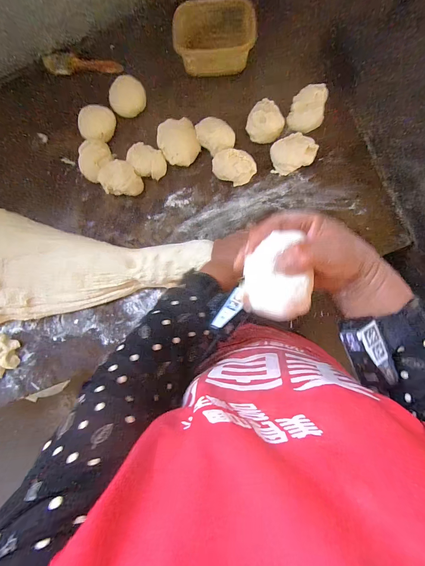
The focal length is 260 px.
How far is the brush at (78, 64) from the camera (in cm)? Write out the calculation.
Edges: (43, 64), (120, 64)
True span parallel to the image plane ≈ 18.0 cm
Span in pixels = 120 - 43 = 77 px
Depth = focal length * true span / span in pixels = 260 * 18.0 / 77 = 60.8 cm
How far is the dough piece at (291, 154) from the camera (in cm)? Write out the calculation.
Edges: (272, 165), (318, 145)
True span parallel to the image plane ≈ 10.0 cm
Span in pixels = sqrt((318 - 272)^2 + (165 - 145)^2) = 50 px
Depth = focal length * true span / span in pixels = 260 * 10.0 / 50 = 52.0 cm
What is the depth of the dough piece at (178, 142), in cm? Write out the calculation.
Edges: (184, 117), (184, 167)
True span parallel to the image plane ≈ 10.2 cm
Span in pixels = 167 - 117 = 50 px
Depth = focal length * true span / span in pixels = 260 * 10.2 / 50 = 53.0 cm
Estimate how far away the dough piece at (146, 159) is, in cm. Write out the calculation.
Edges: (126, 152), (166, 171)
True span parallel to the image plane ≈ 9.1 cm
Span in pixels = sqrt((166 - 126)^2 + (171 - 152)^2) = 44 px
Depth = focal length * true span / span in pixels = 260 * 9.1 / 44 = 53.8 cm
